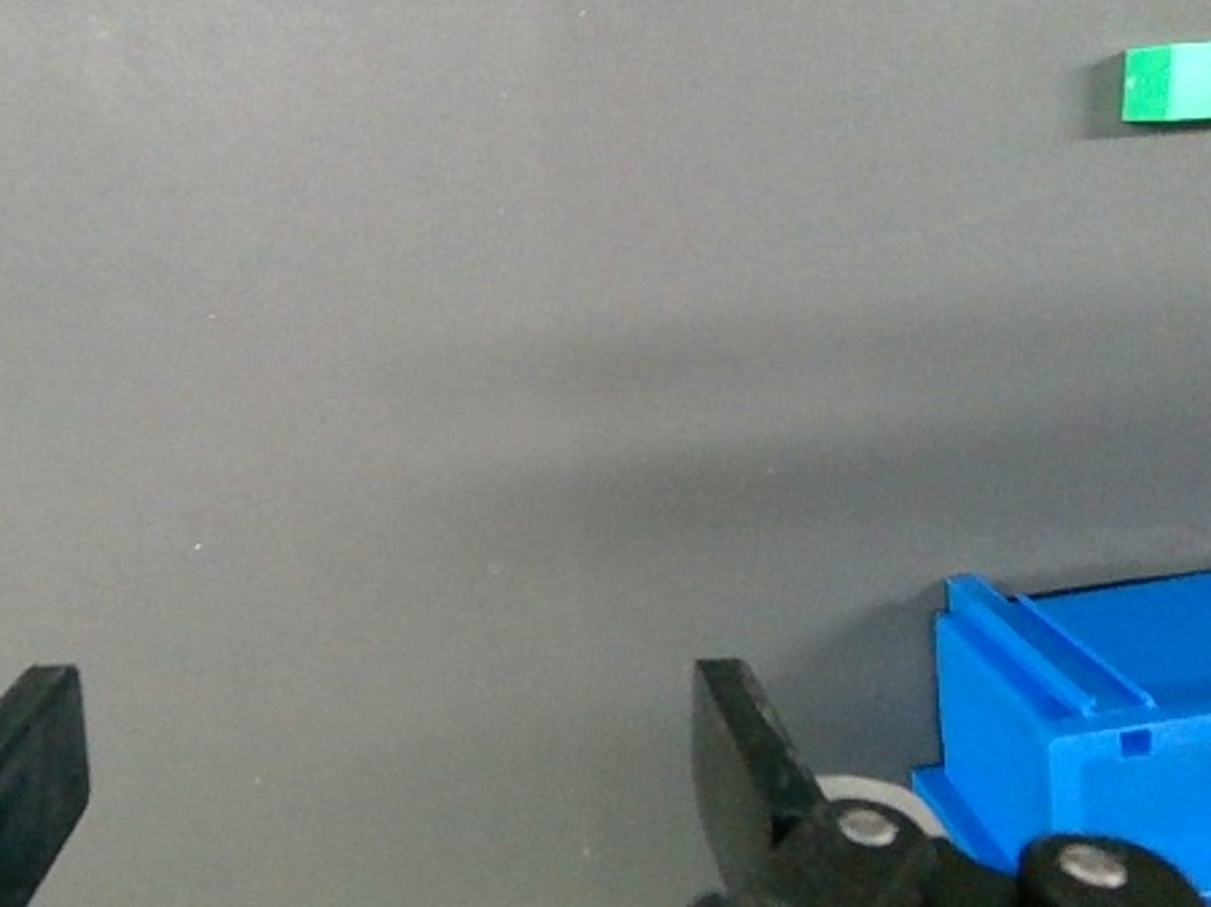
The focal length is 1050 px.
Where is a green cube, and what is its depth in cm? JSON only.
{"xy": [1182, 82], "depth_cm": 49.4}
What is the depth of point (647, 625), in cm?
57.6
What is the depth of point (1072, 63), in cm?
51.3
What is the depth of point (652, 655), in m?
0.579
